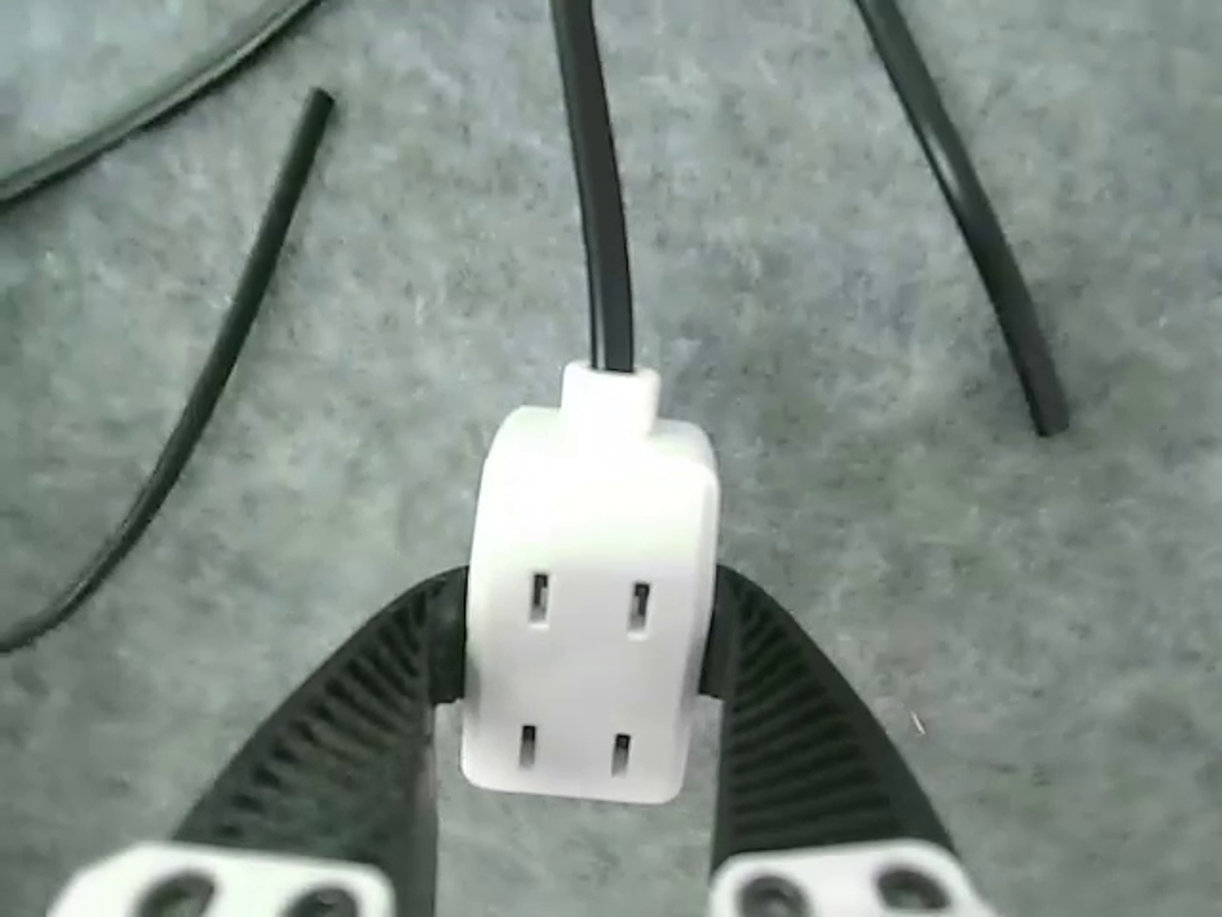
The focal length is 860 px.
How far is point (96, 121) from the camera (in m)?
0.15
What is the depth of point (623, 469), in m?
0.11
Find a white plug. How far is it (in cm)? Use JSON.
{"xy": [600, 491], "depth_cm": 11.0}
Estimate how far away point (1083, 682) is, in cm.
15.2
